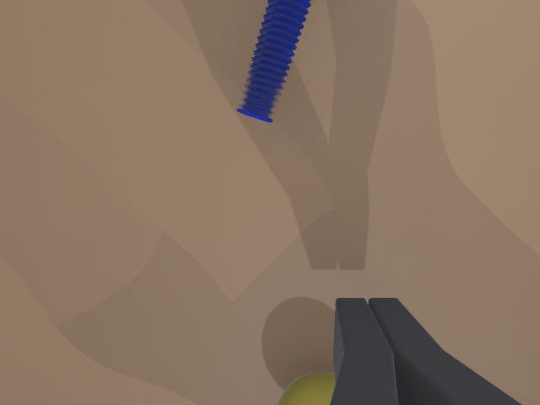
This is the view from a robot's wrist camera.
**Question:** How much deeper does the spot at pixel column 153, row 227 sit in the image than the bolt at column 273, row 56 in inches?
**Answer:** 1 inch

**Question:** How much deeper does the spot at pixel column 153, row 391 sit in the image than the spot at pixel column 96, row 119 in inches?
**Answer:** 1 inch

**Question:** what depth is the spot at pixel column 192, row 330 at
Report lengths in inches.
**Answer:** 4 inches

**Question:** What is the depth value of the spot at pixel column 344, row 175 in inches?
**Answer:** 4 inches

**Question:** Tell me the distance from the camera to the spot at pixel column 1, row 299. Report lengths in inches.
**Answer:** 4 inches

**Question:** Not the pixel distance, the real one: how far is the bolt at column 273, row 56 from the spot at pixel column 153, row 391 in inches?
**Answer:** 5 inches

**Question:** Would you say the spot at pixel column 462, row 226 sits under 6.1 inches away from the camera? Reply YES or NO.
**Answer:** YES

